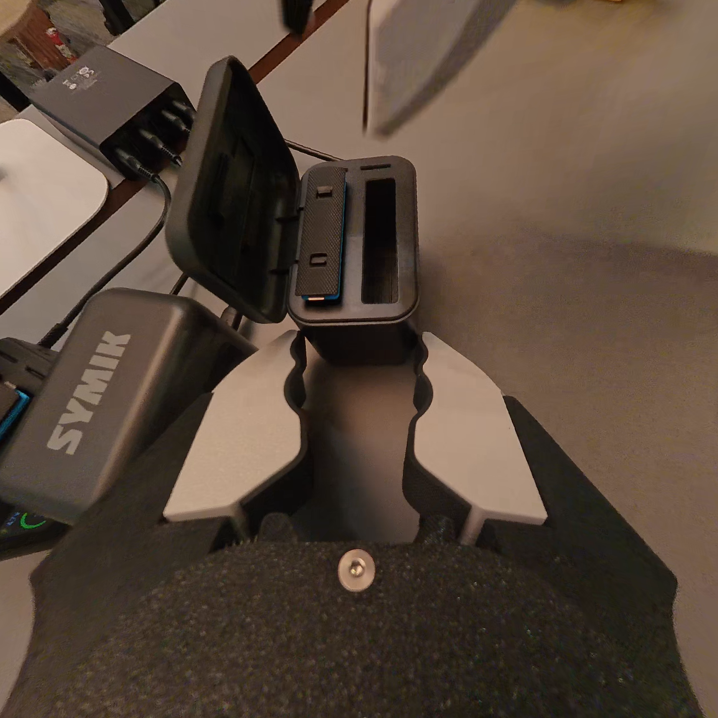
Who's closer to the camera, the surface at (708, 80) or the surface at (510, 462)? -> The surface at (510, 462)
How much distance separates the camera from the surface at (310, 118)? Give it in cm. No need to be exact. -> 21cm
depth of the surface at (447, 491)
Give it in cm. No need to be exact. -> 7cm
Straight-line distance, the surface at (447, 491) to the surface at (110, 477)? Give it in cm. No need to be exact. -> 9cm
